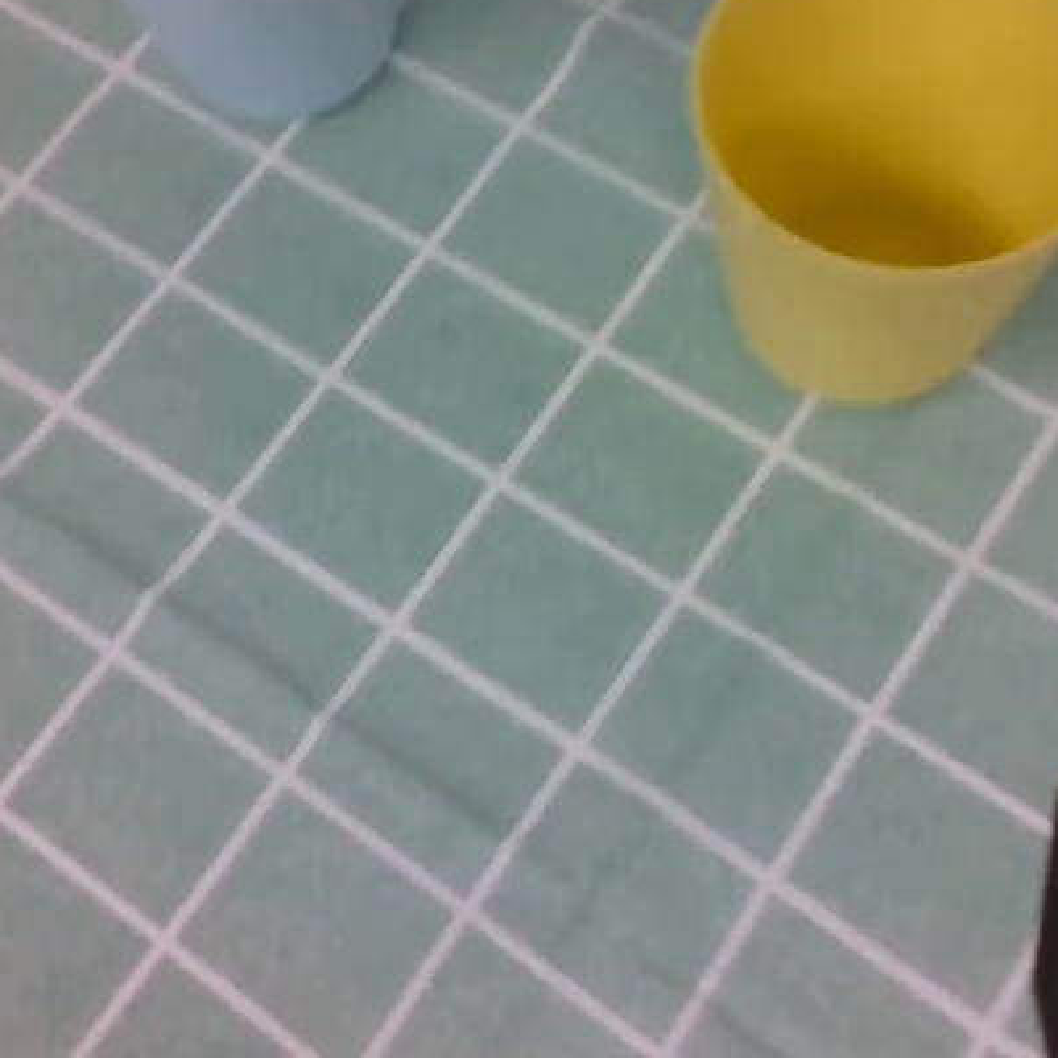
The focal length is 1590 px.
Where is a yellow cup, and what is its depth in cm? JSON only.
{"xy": [911, 164], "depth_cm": 35.0}
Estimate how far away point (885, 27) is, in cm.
32.4
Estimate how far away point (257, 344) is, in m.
0.373
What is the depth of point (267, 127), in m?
0.395
